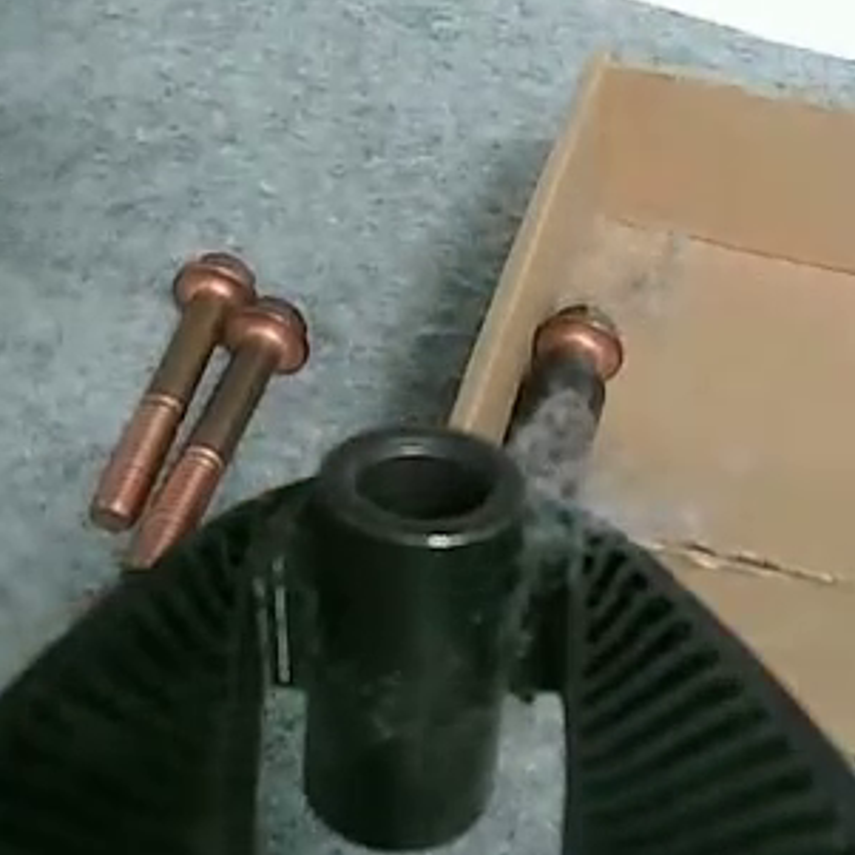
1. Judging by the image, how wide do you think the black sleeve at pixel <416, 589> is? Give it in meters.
It's about 0.024 m across.
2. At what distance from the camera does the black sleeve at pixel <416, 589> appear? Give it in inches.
Looks like 4.2 in.
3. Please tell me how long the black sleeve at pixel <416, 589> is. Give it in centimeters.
Maybe 4.0 cm.
